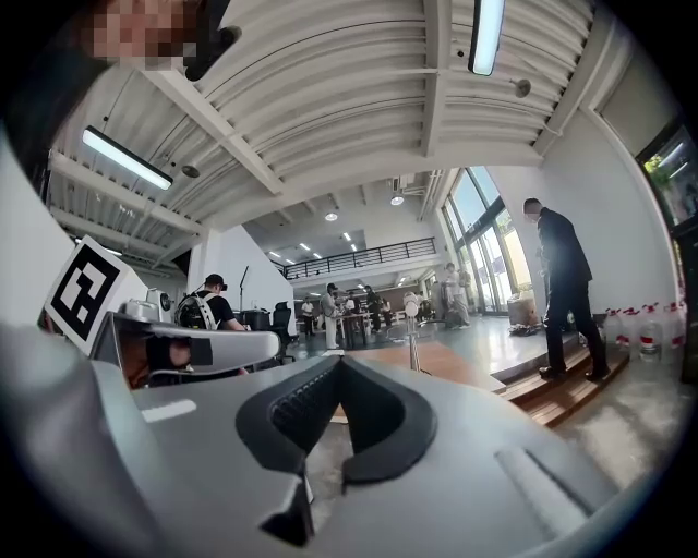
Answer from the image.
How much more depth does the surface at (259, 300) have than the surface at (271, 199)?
approx. 6.5 feet
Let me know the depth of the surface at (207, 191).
approx. 6.0 feet
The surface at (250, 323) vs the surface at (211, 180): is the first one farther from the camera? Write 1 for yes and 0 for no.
1
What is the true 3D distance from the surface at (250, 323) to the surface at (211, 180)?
approx. 9.5 feet
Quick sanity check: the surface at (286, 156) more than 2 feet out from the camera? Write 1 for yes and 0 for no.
1
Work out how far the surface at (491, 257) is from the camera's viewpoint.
approx. 12.1 feet
